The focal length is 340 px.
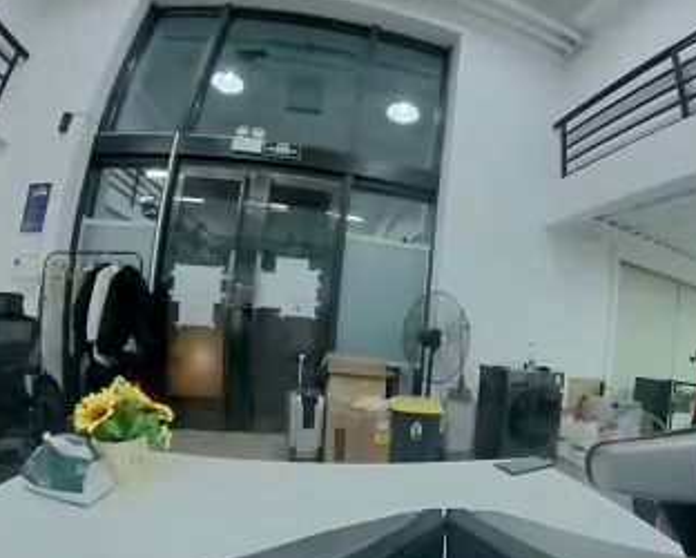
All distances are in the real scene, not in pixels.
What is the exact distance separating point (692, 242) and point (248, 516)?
16.898 ft

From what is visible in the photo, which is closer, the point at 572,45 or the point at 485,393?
the point at 485,393

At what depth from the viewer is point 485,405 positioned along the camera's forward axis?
2.53 metres

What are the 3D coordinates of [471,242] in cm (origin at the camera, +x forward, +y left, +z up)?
(315.2, -118.1, 38.8)

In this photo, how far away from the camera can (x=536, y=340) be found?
304.5cm

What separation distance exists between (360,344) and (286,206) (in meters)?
1.50

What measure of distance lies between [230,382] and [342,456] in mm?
1364

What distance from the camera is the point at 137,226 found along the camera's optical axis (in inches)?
126.31

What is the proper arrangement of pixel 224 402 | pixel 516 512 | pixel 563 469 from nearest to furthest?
pixel 516 512 < pixel 563 469 < pixel 224 402

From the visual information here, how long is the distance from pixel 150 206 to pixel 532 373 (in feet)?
12.37

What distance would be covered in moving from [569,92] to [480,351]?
11.109 feet

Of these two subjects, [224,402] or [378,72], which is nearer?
[224,402]

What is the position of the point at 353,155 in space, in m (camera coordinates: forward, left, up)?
(3.432, -0.027, 1.247)

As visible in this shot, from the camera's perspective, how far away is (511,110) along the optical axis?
342.2 cm

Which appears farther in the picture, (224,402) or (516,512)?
(224,402)

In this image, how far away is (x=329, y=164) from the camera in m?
3.38

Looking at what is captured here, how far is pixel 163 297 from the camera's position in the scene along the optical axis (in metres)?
3.14

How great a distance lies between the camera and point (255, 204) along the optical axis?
3324 mm

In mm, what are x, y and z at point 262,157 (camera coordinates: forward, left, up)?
(3307, 836, 1163)

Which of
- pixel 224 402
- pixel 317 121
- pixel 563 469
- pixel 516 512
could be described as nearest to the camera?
pixel 516 512

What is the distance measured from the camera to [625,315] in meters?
3.26

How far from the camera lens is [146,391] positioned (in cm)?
259.6

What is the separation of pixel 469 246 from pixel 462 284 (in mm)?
389
